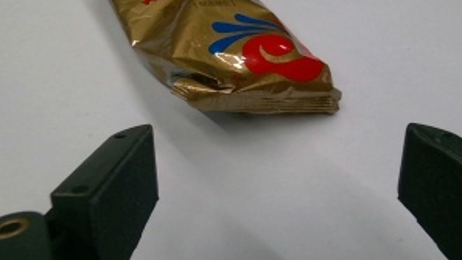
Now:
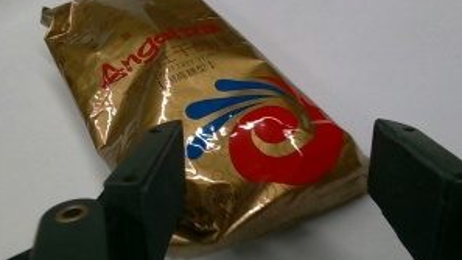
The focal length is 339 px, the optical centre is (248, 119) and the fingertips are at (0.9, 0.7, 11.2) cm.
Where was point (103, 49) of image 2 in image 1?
out of view
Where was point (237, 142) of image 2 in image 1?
[248, 49]
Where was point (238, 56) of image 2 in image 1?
[252, 4]
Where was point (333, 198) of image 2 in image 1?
[309, 105]
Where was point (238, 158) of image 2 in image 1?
[247, 58]
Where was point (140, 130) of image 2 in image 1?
[177, 31]
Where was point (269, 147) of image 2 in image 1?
[270, 56]
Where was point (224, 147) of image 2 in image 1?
[239, 51]
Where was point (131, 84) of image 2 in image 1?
[167, 5]
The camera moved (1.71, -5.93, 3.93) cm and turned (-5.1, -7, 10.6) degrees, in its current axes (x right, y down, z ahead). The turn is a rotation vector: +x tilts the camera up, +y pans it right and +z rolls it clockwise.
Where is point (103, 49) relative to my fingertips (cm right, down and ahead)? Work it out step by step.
Same point in image 1: out of view, so can't triangulate
Depth: about 15.9 cm
Right of the camera = (x - centre x) * depth / focal length = (103 - 248) * 15.9 / 339 = -6.8 cm
Down from the camera = (y - centre y) * depth / focal length = (49 - 119) * 15.9 / 339 = -3.3 cm
From the fingertips = (right, down, depth) - fingertips = (-6.8, -3.3, 15.9) - (0.9, 0.7, 11.2) = (-7.7, -4.0, 4.7) cm
Would the fingertips close on that exact spot? no
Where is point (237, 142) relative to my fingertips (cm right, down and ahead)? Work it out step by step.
Same point in image 1: (248, 49)
Lens distortion: small
Corrected for the turn = (248, 49) rotated by (5.1, 7, -10.6) degrees = (274, 14)
Disparity in y = 14 - 142 = -128 px
Pixels from centre = 14 - 119 = -105 px
Depth = (focal length * move down - pixels from centre * move ahead) / disparity = (339 * (-5.93) - (-105) * 3.93) / (-128) = (-2010.27 - (-412.65)) / (-128) = -1597.62 / (-128) = 12.5 cm
Right of the camera = (x - centre x) * depth / focal length = (237 - 248) * 12.5 / 339 = -0.4 cm
Down from the camera = (y - centre y) * depth / focal length = (142 - 119) * 12.5 / 339 = 0.8 cm
From the fingertips = (right, down, depth) - fingertips = (-0.4, 0.8, 12.5) - (0.9, 0.7, 11.2) = (-1.3, 0.1, 1.3) cm
Would the fingertips close on that exact spot? maybe
